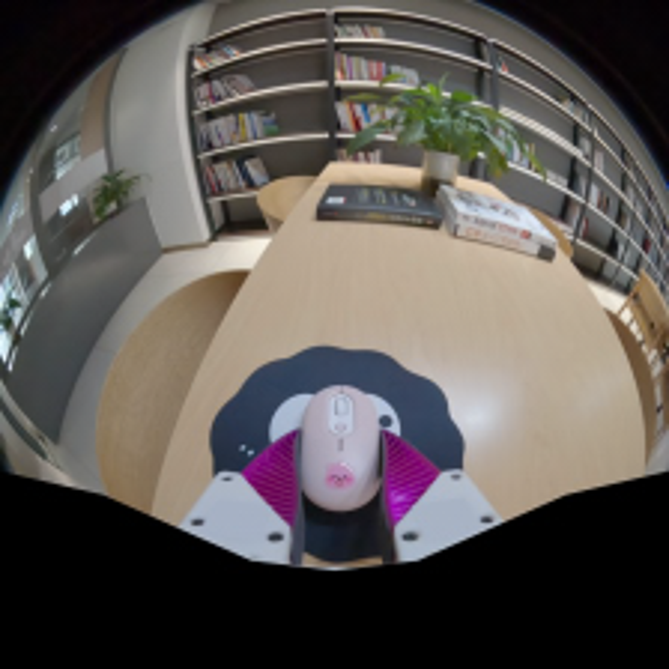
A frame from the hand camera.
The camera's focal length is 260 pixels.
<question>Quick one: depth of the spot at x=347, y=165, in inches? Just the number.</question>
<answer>34</answer>
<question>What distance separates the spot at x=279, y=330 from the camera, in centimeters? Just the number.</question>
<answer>29</answer>
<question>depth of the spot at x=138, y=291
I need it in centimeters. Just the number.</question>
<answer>176</answer>
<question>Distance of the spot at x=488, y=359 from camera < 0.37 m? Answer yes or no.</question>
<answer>Yes</answer>
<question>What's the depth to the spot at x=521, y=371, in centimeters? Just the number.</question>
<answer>24</answer>
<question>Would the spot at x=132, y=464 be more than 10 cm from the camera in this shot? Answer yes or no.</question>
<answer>Yes</answer>
